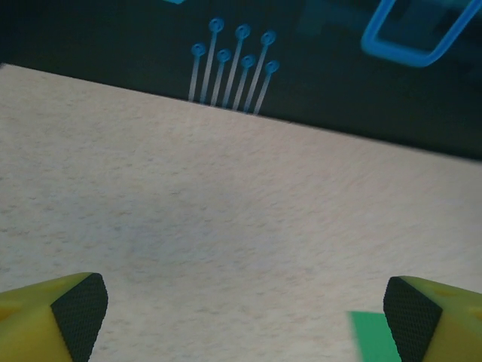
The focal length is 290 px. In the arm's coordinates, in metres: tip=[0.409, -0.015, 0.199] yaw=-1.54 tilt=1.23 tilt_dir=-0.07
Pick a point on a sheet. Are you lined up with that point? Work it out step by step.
Sheet: at (373, 338)
Going straight down, the gripper lands: below the image
Offset right in the image ≈ 0.188 m
Offset up in the image ≈ 0.046 m
Image right, in the arm's axes = (cos(yaw), sin(yaw)) = (cos(-1.54), sin(-1.54)) = (0.031, -1.000)
Image up, in the arm's axes = (-sin(yaw), cos(yaw)) = (1.000, 0.031)
Move = offset right × image right + offset up × image up = 0.188 × (0.031, -1.000) + 0.046 × (1.000, 0.031) = (0.052, -0.187) m
New position = tip + move = (0.409, -0.015) + (0.052, -0.187) = (0.461, -0.202) m
Distance to move = √(0.052² + (-0.187)²) = 0.194 m
Lined up (within 0.02 m)? 0.194 ≥ 0.02, so no
